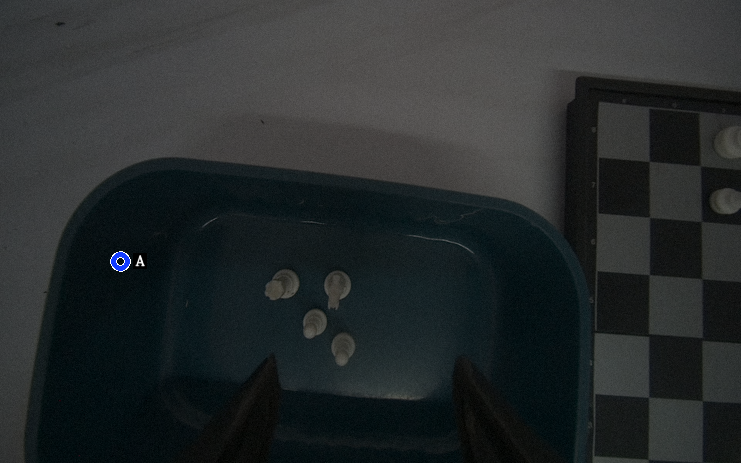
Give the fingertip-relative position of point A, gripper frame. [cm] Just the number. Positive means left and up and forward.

(+13.0, +1.0, +5.6)

